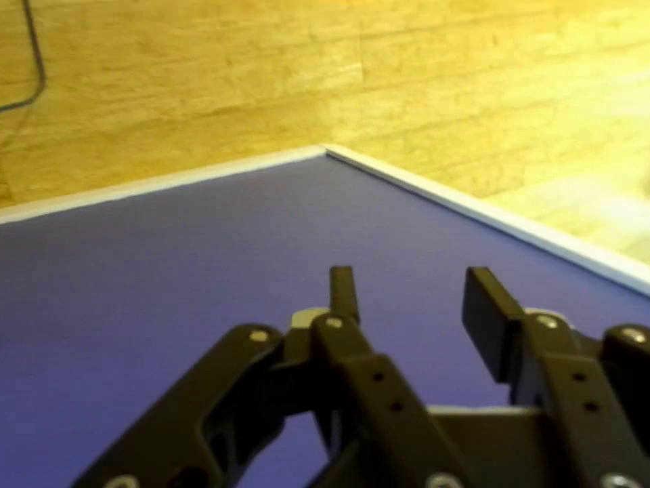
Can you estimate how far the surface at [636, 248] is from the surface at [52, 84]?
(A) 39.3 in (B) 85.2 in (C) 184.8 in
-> (B) 85.2 in
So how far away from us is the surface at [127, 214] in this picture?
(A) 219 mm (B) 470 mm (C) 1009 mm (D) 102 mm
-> (C) 1009 mm
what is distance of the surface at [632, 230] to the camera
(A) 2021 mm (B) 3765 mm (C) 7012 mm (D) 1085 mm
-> (A) 2021 mm
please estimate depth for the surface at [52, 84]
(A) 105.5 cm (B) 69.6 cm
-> (A) 105.5 cm
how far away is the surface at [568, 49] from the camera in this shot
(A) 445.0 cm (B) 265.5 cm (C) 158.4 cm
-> (C) 158.4 cm
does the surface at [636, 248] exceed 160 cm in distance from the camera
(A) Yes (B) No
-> (A) Yes
